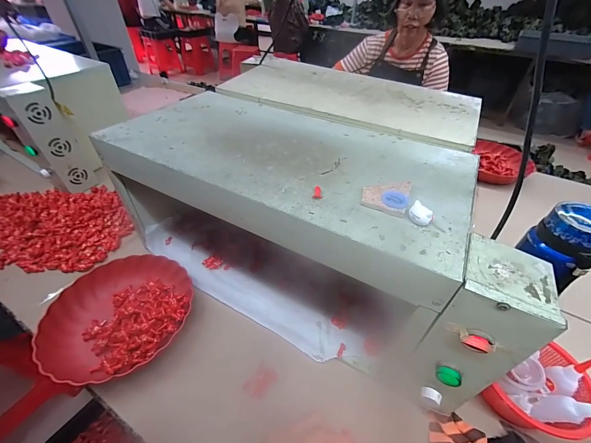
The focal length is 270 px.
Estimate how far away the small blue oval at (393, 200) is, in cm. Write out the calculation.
Edge pixels: (381, 197), (408, 201)
Actual span ≈ 3.4 cm
Apparent span = √((408 - 381)² + (201 - 197)²) = 27 px
Distance = focal length × actual span / apparent span = 270 × 3.4 / 27 = 34.0 cm
